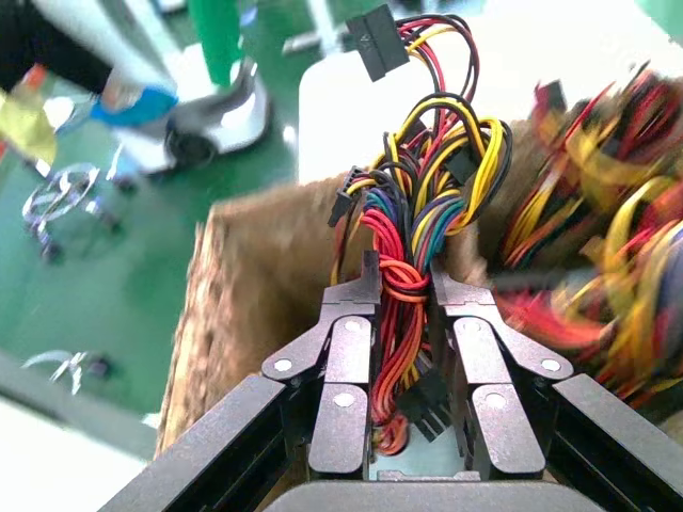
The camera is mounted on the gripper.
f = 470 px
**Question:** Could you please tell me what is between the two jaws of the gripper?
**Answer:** A bundle of colourful wires with black connectors is between the gripper's jaws.

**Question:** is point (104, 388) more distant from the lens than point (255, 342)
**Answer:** yep

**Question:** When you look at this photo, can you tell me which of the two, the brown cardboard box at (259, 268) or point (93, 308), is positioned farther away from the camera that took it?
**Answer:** point (93, 308)

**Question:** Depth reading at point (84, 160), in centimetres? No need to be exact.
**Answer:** 244 centimeters

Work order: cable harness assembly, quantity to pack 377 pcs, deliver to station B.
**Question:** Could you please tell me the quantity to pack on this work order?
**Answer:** 377 pcs

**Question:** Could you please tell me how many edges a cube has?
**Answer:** A cube has 12 edges.

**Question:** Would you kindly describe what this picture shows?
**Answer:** A gripper holds a bundle of multicoloured cables over a brown cardboard box, with more cables to the right and a green floor in the blurry background.

